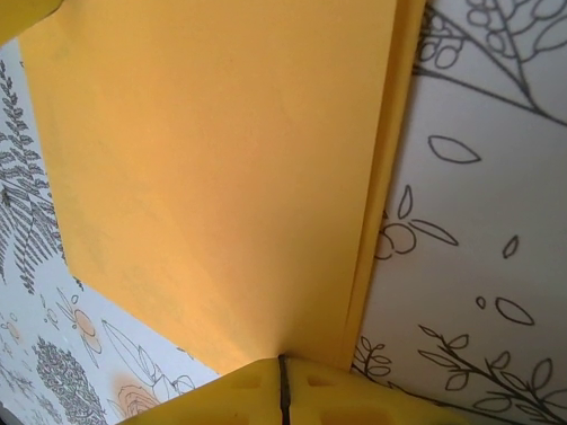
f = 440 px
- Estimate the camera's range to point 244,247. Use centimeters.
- 8.3 centimeters
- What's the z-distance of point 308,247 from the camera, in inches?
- 2.9 inches
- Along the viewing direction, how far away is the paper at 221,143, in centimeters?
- 7.6 centimeters
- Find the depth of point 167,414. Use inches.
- 2.6 inches
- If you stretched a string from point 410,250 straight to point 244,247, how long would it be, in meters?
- 0.032 meters
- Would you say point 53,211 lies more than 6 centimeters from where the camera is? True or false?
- True
